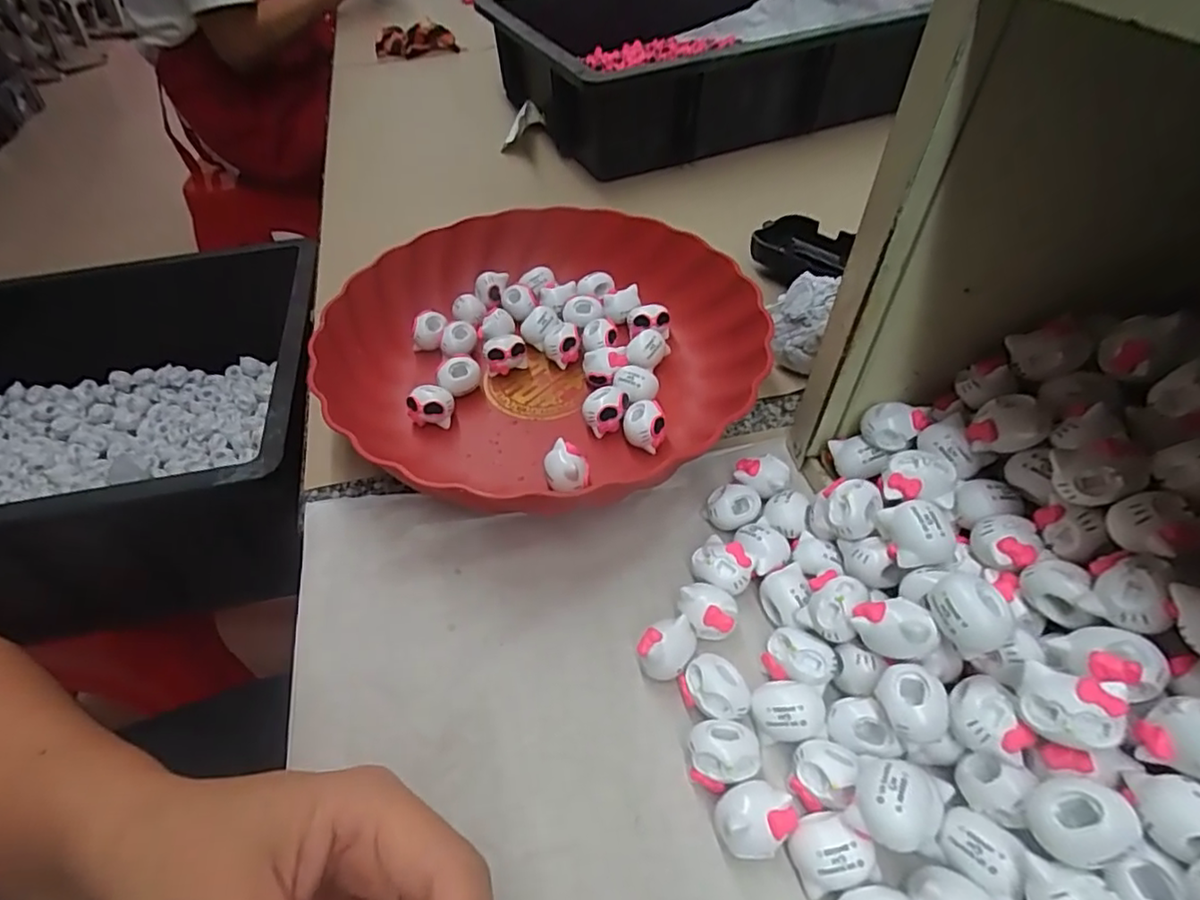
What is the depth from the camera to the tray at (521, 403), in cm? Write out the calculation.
Edge pixels: (309, 360), (773, 360)
Real size across the line of sight ≈ 27.2 cm
Size in pixels = 773 - 309 = 464 px
Focal length ≈ 620 px
Depth = focal length * real size / size in pixels = 620 * 27.2 / 464 = 36.3 cm
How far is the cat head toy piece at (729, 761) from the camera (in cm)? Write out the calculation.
Edge pixels: (687, 757), (761, 757)
Real size across the line of sight ≈ 2.7 cm
Size in pixels = 761 - 687 = 74 px
Depth = focal length * real size / size in pixels = 620 * 2.7 / 74 = 22.6 cm
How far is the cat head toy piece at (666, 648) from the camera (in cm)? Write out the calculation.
Edge pixels: (666, 619), (666, 681)
Real size across the line of sight ≈ 2.5 cm
Size in pixels = 681 - 619 = 62 px
Depth = focal length * real size / size in pixels = 620 * 2.5 / 62 = 25.0 cm
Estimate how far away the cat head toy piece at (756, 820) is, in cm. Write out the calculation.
Edge pixels: (713, 819), (799, 819)
Real size across the line of sight ≈ 2.9 cm
Size in pixels = 799 - 713 = 86 px
Depth = focal length * real size / size in pixels = 620 * 2.9 / 86 = 20.9 cm
